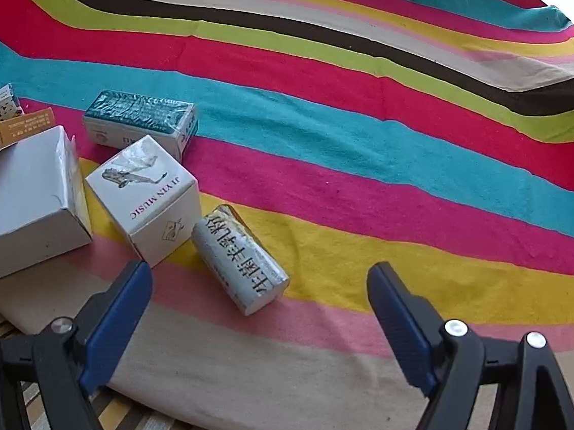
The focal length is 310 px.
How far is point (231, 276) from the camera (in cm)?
12.6
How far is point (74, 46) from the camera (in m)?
0.279
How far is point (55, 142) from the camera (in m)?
0.148
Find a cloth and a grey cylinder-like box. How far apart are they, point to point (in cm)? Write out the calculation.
Cloth: at (357, 114), depth ≈ 23.4 cm
Grey cylinder-like box: at (240, 260), depth ≈ 12.8 cm
Difference across the image ≈ 11.9 cm
Depth difference = 23.4 - 12.8 = 10.6 cm
Distance = √(difference across the image² + depth difference²) = √(11.9² + 10.6²) = 15.9 cm
